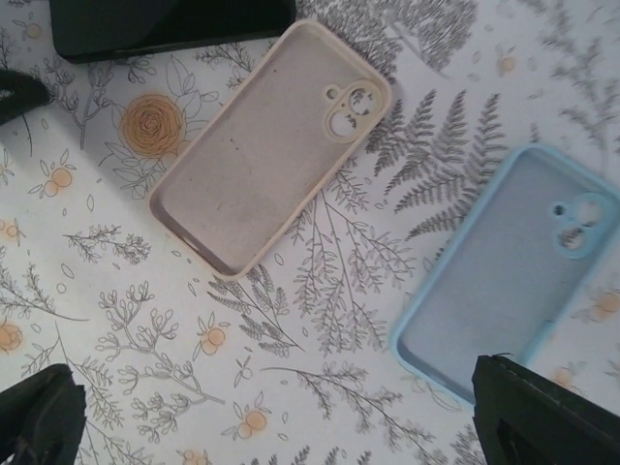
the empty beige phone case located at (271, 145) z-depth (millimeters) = 253
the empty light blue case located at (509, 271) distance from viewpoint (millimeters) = 260
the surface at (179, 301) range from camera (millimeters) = 250
